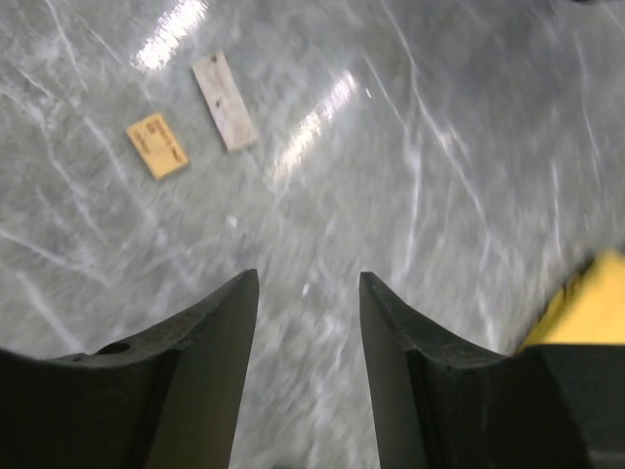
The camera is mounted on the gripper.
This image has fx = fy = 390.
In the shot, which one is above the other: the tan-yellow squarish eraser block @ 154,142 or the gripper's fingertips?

The tan-yellow squarish eraser block @ 154,142.

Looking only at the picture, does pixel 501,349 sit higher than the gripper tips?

No.

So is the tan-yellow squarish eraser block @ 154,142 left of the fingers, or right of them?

left

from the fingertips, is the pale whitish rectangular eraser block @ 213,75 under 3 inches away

No.

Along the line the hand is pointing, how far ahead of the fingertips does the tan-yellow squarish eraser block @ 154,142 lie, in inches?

3.8

